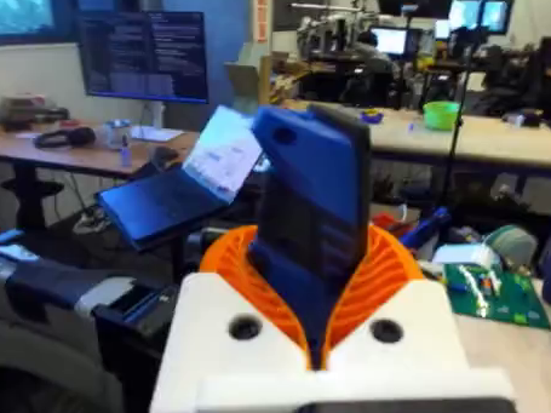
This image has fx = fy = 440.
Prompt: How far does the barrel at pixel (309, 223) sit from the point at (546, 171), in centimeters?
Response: distance from the point at (546, 171) to the barrel at pixel (309, 223) is roughly 226.0 centimeters

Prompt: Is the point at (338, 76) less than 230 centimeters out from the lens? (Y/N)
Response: N

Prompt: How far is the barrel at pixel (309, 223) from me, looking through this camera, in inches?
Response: The barrel at pixel (309, 223) sits 6.4 inches from the camera.

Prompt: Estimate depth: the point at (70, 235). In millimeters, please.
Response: From the viewpoint of this photo, the point at (70, 235) is 2674 millimeters away.

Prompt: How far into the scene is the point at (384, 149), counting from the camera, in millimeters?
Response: From the lens, the point at (384, 149) is about 2103 millimeters away.

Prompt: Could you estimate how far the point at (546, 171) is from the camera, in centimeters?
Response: The camera is separated from the point at (546, 171) by 202.4 centimeters.

